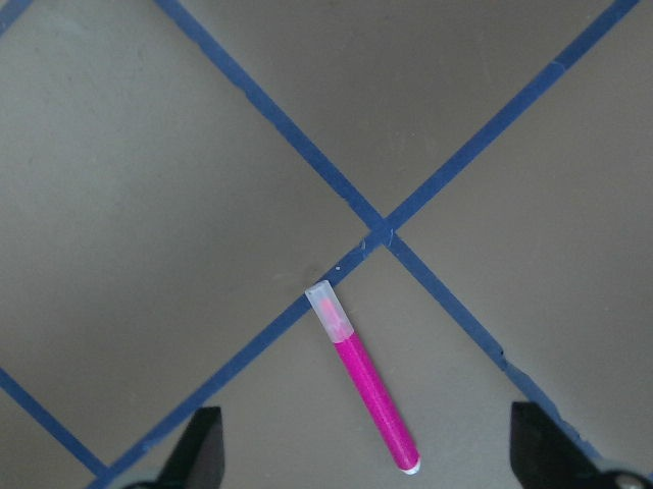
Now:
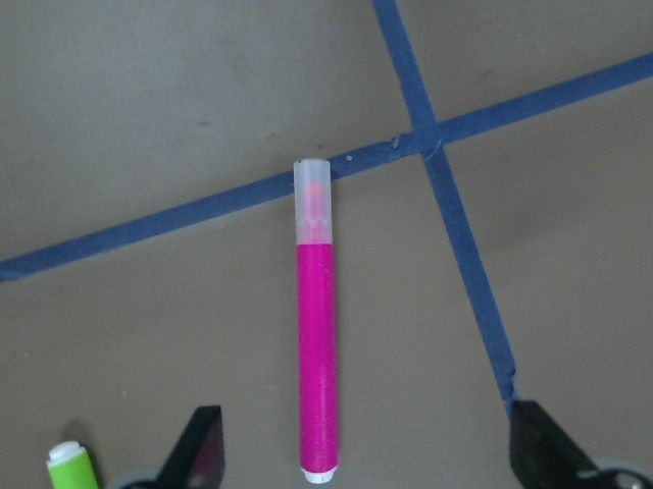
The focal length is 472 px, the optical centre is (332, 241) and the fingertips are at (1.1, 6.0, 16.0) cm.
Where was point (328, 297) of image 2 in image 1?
[369, 369]
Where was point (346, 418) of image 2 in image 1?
[411, 426]
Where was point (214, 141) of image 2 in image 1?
[243, 297]
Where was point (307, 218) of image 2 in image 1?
[332, 325]
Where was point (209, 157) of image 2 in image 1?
[245, 309]
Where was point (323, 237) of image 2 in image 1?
[348, 332]
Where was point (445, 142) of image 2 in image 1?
[395, 228]
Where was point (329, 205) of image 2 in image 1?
[340, 308]
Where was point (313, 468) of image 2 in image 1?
[407, 466]
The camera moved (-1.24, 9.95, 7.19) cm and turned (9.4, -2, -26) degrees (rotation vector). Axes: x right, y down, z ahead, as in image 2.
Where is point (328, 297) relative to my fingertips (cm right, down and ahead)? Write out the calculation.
In image 1: (369, 369)
Lens distortion: small
Without the rotation = (369, 369) rotated by (-9.4, 2, 26) degrees = (306, 462)
Disparity in y = 462 - 297 = 165 px
Pixels from centre = 462 - 241 = 221 px
Depth = (focal length * move down - pixels from centre * move ahead) / disparity = (472 * 9.95 - 221 * 7.19) / 165 = (4696.4 - 1588.99) / 165 = 3107.41 / 165 = 18.8 cm
Right of the camera = (x - centre x) * depth / focal length = (328 - 332) * 18.8 / 472 = -0.2 cm
Down from the camera = (y - centre y) * depth / focal length = (297 - 241) * 18.8 / 472 = 2.2 cm
From the fingertips = (right, down, depth) - fingertips = (-0.2, 2.2, 18.8) - (1.1, 6.0, 16.0) = (-1.3, -3.8, 2.8) cm
Is that point where the fingertips would close? no
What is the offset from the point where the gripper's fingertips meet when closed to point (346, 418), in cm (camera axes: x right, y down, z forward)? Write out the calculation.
In image 1: (411, 426)
Lens distortion: small
Without the rotation = (411, 426) rotated by (-9.4, 2, 26) degrees = (319, 543)
Disparity in y = 543 - 418 = 125 px
Pixels from centre = 543 - 241 = 302 px
Depth = (focal length * move down - pixels from centre * move ahead) / disparity = (472 * 9.95 - 302 * 7.19) / 125 = (4696.4 - 2171.38) / 125 = 2525.02 / 125 = 20.2 cm
Right of the camera = (x - centre x) * depth / focal length = (346 - 332) * 20.2 / 472 = 0.6 cm
Down from the camera = (y - centre y) * depth / focal length = (418 - 241) * 20.2 / 472 = 7.6 cm
From the fingertips = (right, down, depth) - fingertips = (0.6, 7.6, 20.2) - (1.1, 6.0, 16.0) = (-0.5, 1.6, 4.2) cm
Is that point where the fingertips would close? no
